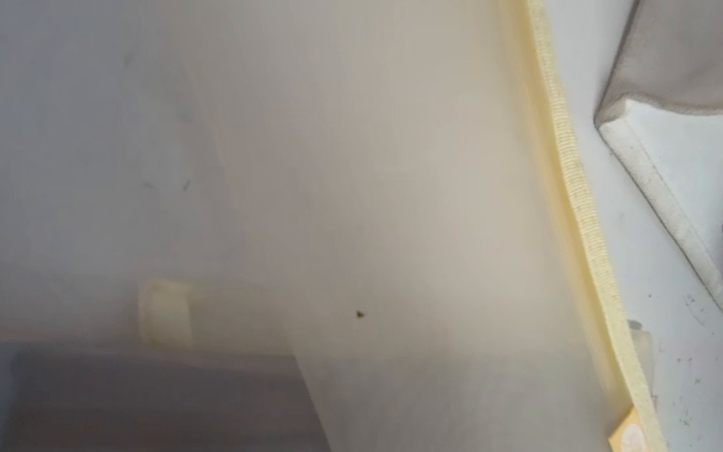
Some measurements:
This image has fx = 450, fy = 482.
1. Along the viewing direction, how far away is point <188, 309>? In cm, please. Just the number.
10
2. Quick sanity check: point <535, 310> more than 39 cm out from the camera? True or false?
false
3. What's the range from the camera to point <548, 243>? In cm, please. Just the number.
17
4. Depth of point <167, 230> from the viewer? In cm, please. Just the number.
9
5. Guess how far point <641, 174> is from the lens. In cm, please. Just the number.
22
